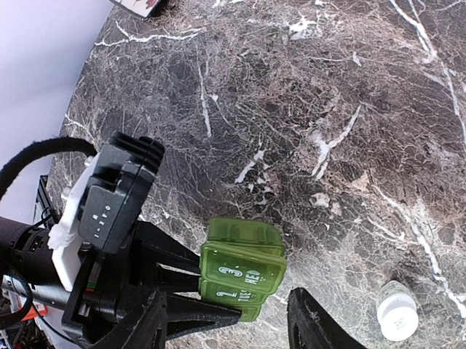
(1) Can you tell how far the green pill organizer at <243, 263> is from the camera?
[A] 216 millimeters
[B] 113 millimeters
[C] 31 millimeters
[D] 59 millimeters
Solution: B
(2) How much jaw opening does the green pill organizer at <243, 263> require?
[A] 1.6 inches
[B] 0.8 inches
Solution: A
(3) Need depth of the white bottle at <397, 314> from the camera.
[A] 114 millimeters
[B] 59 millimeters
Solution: A
